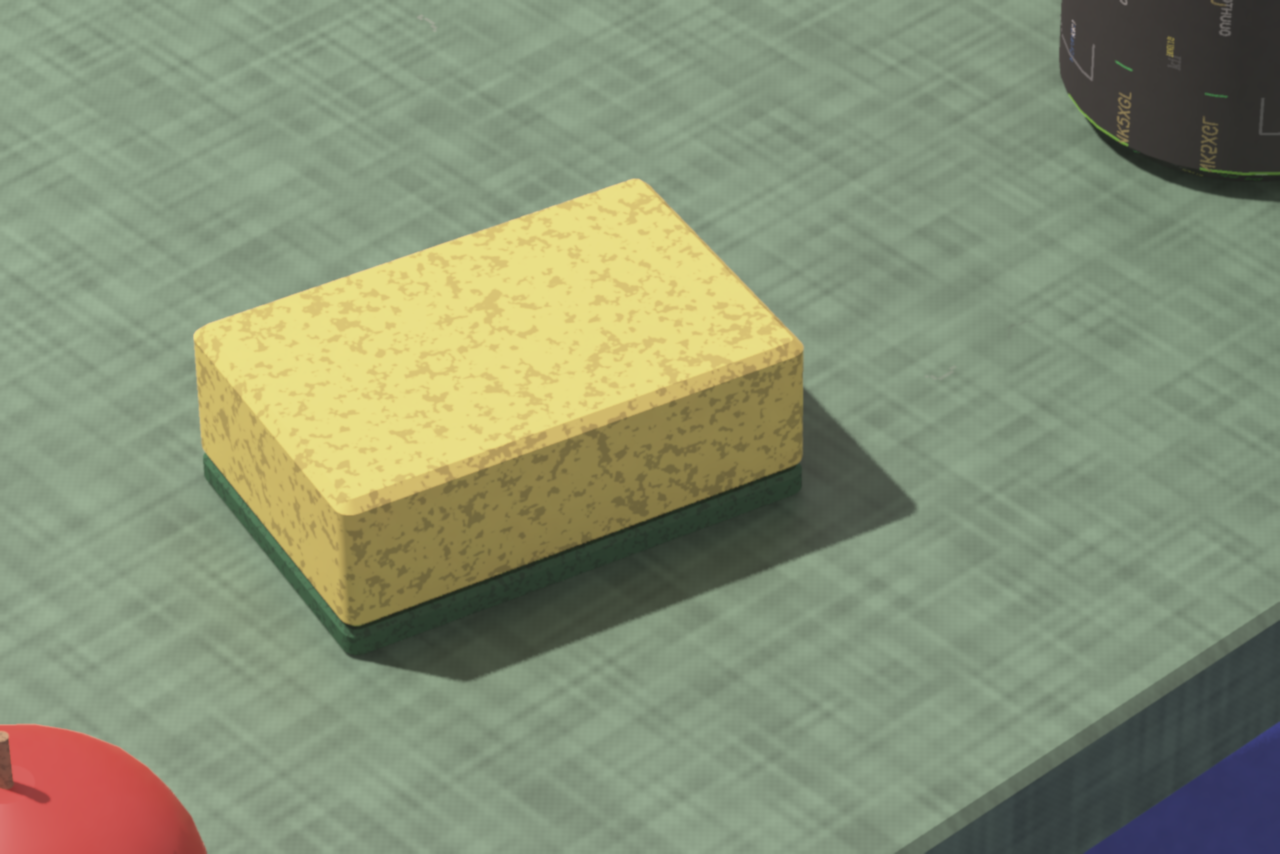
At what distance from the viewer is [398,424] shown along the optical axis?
1.00 m

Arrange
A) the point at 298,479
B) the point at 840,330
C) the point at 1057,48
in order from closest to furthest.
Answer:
the point at 298,479, the point at 840,330, the point at 1057,48

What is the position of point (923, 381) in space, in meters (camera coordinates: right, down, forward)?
(0.054, -0.009, 1.062)

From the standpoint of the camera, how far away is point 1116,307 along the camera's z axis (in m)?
1.08

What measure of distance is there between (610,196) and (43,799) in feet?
0.70

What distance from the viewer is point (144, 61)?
1147 millimetres

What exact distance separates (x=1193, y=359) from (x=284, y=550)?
0.593 ft

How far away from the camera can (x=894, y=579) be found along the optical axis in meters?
1.02

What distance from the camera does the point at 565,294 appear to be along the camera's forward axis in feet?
3.37

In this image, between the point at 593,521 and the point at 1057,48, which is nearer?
the point at 593,521

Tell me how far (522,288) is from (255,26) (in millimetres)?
152

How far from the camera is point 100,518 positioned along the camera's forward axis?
3.387 feet

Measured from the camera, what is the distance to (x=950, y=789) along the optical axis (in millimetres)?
973

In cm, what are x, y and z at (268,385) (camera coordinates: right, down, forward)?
(-6.7, -0.7, 100.6)

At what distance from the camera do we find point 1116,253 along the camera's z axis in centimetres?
109.3

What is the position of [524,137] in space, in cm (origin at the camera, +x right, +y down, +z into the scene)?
(-2.3, -5.8, 112.5)

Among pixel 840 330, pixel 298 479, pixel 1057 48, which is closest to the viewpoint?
pixel 298 479

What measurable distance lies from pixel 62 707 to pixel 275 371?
72 mm

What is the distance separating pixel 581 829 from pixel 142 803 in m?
0.10

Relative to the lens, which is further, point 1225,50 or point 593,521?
point 1225,50

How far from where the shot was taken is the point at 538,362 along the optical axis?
1.01m

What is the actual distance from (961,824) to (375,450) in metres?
0.12
